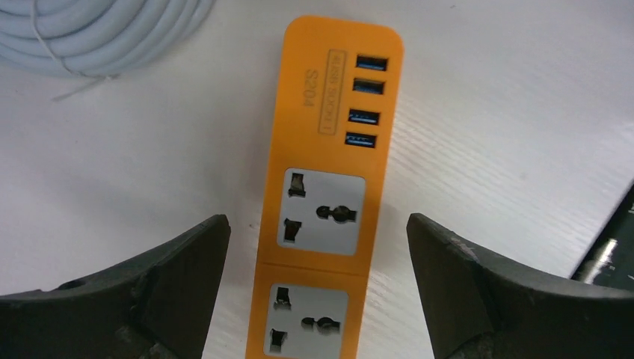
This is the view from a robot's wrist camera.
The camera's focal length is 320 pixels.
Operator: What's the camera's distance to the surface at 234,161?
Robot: I'd estimate 0.162 metres.
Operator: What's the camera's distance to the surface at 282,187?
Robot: I'd estimate 0.134 metres.
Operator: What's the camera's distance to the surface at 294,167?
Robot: I'd estimate 0.133 metres.
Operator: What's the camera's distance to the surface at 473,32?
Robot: I'd estimate 0.159 metres.
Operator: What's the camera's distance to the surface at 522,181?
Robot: I'd estimate 0.167 metres.
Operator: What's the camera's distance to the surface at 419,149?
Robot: I'd estimate 0.164 metres.
